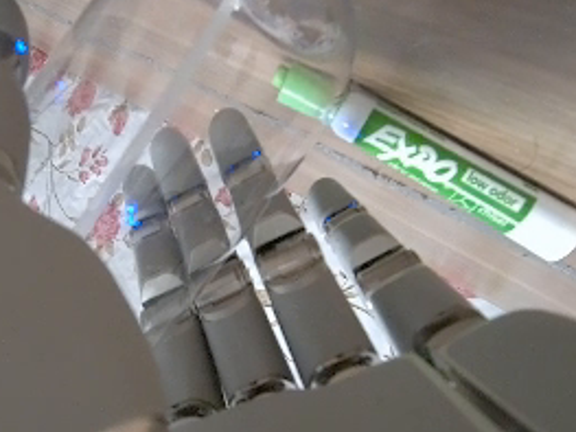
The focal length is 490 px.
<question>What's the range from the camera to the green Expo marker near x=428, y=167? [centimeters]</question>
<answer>20.1 centimeters</answer>
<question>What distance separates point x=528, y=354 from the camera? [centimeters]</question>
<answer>7.5 centimeters</answer>
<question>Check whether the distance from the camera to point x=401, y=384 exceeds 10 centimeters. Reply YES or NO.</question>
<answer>NO</answer>
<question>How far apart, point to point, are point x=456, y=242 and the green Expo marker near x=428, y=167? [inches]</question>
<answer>6.7 inches</answer>
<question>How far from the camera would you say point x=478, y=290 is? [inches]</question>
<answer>19.4 inches</answer>
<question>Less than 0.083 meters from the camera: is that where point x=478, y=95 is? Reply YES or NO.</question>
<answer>NO</answer>
